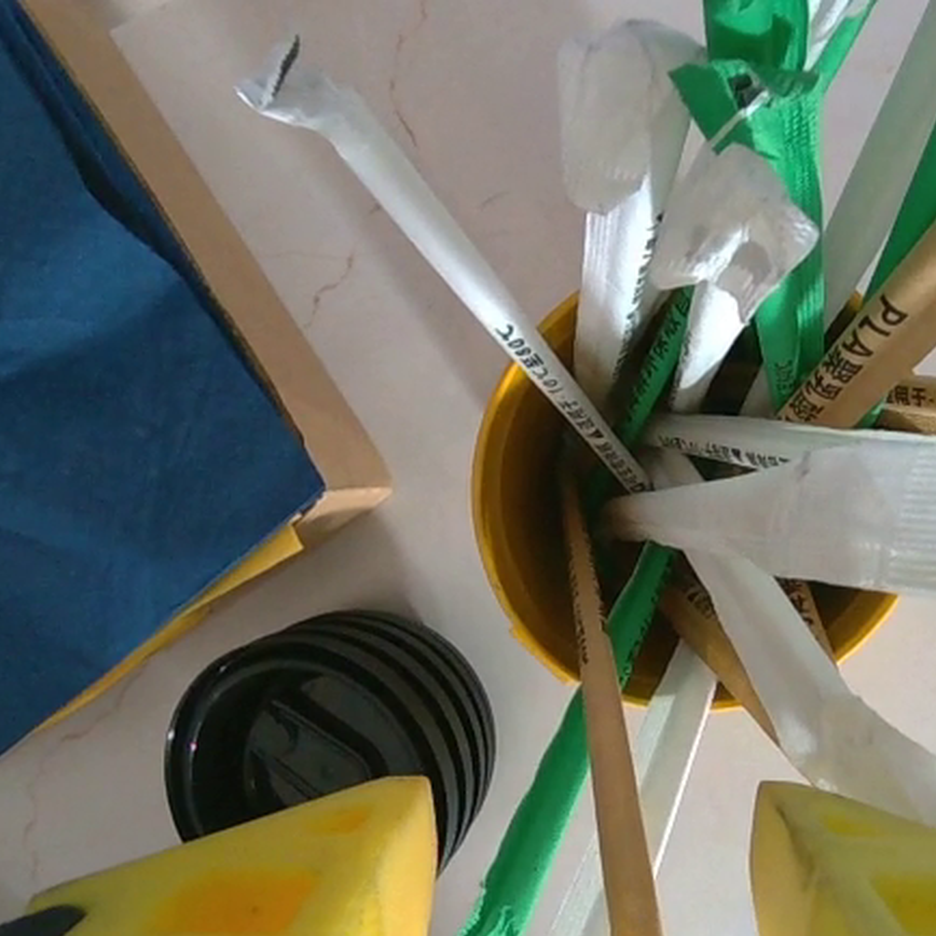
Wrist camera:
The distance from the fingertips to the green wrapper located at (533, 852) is 2 inches.
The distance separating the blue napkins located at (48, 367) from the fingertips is 9 inches.
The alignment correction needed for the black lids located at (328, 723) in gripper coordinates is 3 inches to the left and 4 inches down.
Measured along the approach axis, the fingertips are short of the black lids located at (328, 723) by 5 inches.
